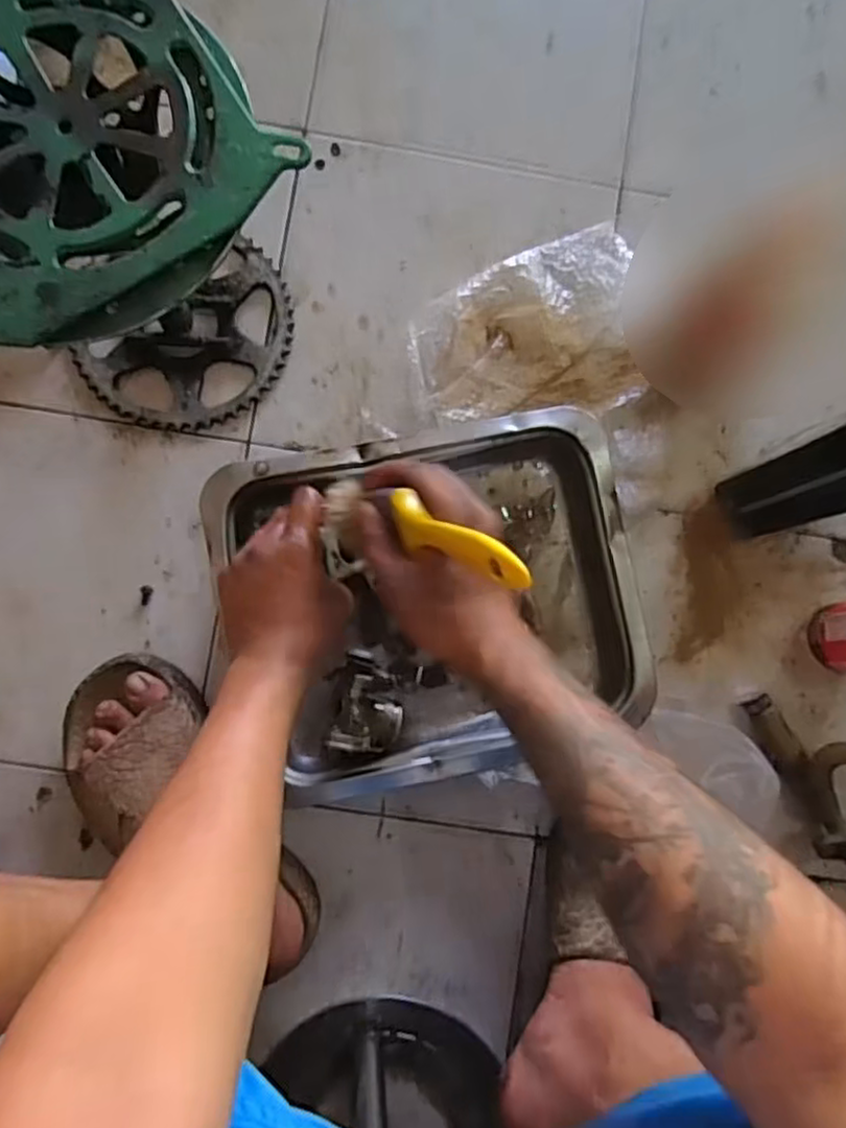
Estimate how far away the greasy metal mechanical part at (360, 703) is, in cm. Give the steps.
Opposite edges: (358, 651), (358, 755)
Physical span parallel to the image plane ≈ 8.3 cm
Span in the image = 755 − 651 = 104 px
Focal length ≈ 740 px
Distance = focal length × physical span / span in the image = 740 × 8.3 / 104 = 59.1 cm
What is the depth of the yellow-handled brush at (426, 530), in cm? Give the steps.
Opposite edges: (324, 550), (528, 568)
Physical span parallel to the image plane ≈ 11.7 cm
Span in the image = √((528 − 324)² + (568 − 550)²) = 205 px
Distance = focal length × physical span / span in the image = 740 × 11.7 / 205 = 42.2 cm
